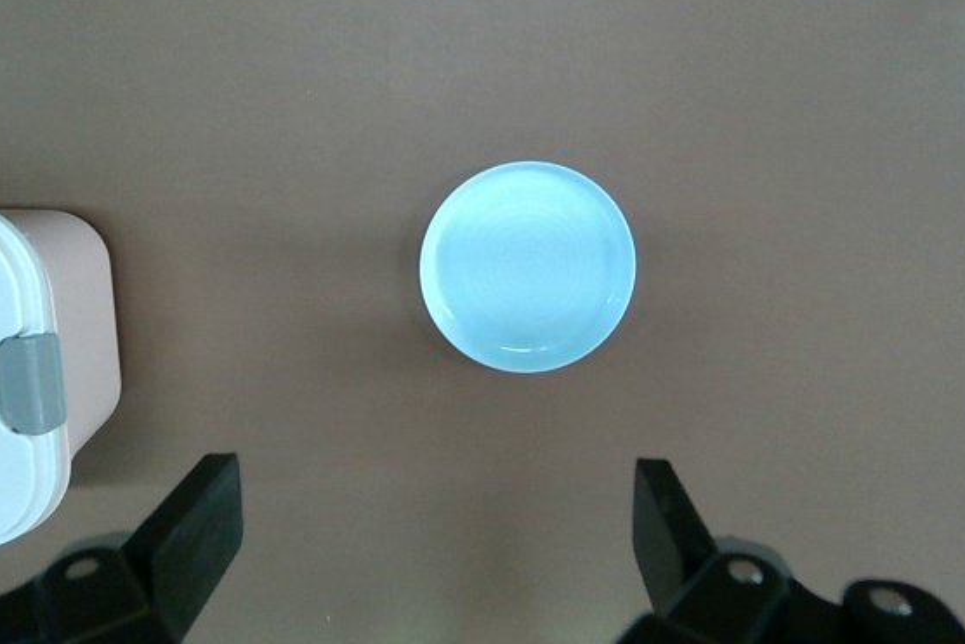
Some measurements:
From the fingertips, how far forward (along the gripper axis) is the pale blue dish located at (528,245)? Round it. 42 centimeters
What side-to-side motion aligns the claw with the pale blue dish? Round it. right 5 centimeters
